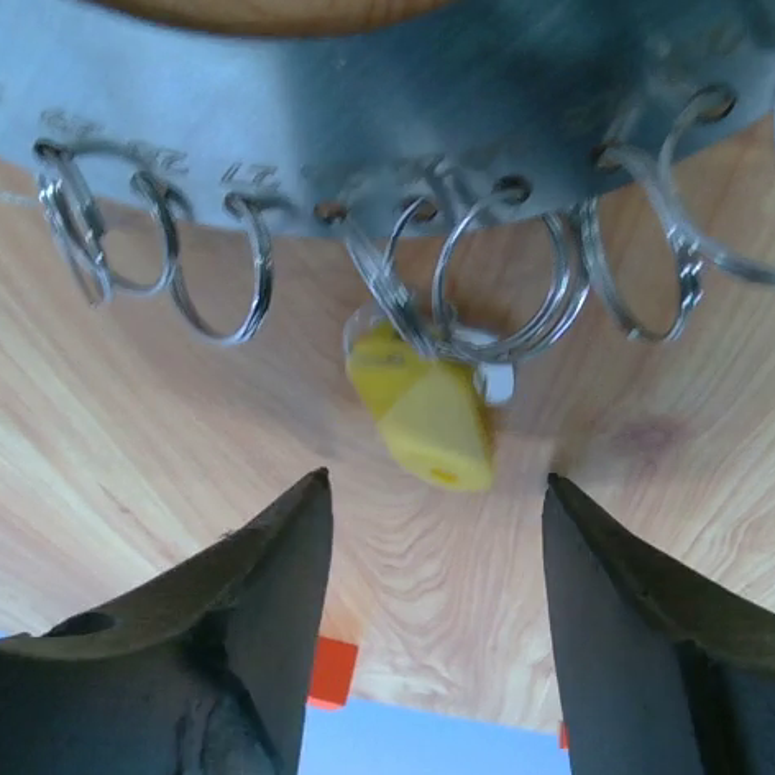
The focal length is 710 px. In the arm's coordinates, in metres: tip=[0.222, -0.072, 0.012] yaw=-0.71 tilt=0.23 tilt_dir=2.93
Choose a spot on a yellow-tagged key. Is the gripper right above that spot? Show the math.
Yellow-tagged key: pixel (426, 419)
Spot straight below the gripper: (438, 483)
Gap right in the image ≈ -0.002 m
Gap up in the image ≈ 0.026 m
Image right, in the arm's axes = (cos(yaw), sin(yaw)) = (cos(-0.71), sin(-0.71)) = (0.758, -0.652)
Image up, in the arm's axes = (-sin(yaw), cos(yaw)) = (0.652, 0.758)
Move = gap right · image right + gap up · image up = -0.002 · (0.758, -0.652) + 0.026 · (0.652, 0.758) = (0.015, 0.021) m
Target = tip + move = (0.222, -0.072) + (0.015, 0.021) = (0.237, -0.051) m
Length of the move = √(0.015² + 0.021²) = 0.026 m
Lined up (within 0.02 m)? 0.026 ≥ 0.02, so no
